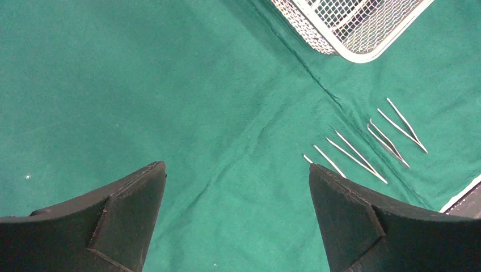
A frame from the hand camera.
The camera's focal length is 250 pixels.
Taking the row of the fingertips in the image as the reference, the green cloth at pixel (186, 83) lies above it.
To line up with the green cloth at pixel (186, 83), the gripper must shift left.
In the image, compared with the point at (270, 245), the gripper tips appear higher.
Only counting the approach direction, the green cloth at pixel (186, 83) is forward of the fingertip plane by 12 cm.
